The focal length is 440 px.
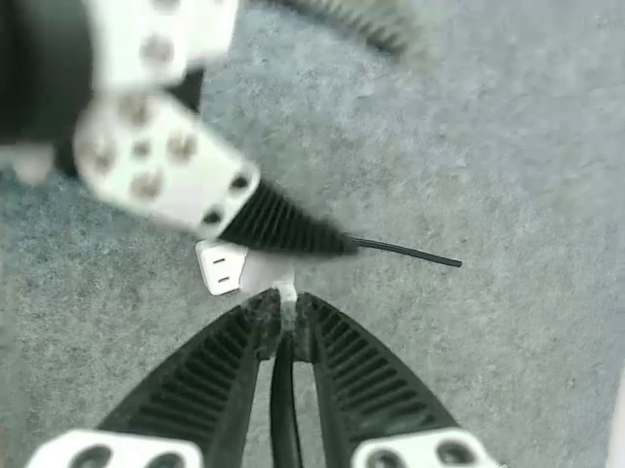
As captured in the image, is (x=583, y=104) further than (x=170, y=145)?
Yes

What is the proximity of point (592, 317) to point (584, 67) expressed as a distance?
0.21 m

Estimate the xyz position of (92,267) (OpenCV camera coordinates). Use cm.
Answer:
(-13.0, 1.9, 25.0)

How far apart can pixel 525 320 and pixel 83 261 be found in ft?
1.07

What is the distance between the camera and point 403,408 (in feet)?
0.28

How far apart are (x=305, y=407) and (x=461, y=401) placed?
13.3 centimetres

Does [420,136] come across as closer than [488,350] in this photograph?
Yes

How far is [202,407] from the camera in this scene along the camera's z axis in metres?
0.09

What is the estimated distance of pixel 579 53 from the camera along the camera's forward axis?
332 mm

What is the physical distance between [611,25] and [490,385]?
0.30m

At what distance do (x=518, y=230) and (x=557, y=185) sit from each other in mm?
48

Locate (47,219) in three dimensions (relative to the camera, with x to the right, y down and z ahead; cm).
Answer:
(-14.8, -0.8, 23.9)

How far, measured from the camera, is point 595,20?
1.088 feet

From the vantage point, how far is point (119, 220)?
250mm

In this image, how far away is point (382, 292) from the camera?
31.5cm

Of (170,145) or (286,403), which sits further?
(286,403)

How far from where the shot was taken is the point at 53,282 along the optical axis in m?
0.24

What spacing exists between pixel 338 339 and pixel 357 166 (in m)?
0.20

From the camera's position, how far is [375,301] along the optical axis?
0.31 metres

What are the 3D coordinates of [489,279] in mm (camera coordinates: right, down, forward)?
(130, 35, 344)

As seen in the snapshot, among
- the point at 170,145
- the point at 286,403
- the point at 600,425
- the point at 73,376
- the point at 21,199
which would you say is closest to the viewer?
the point at 170,145

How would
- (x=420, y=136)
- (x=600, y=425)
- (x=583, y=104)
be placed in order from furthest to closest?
1. (x=600, y=425)
2. (x=583, y=104)
3. (x=420, y=136)

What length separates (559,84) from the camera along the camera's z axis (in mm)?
331
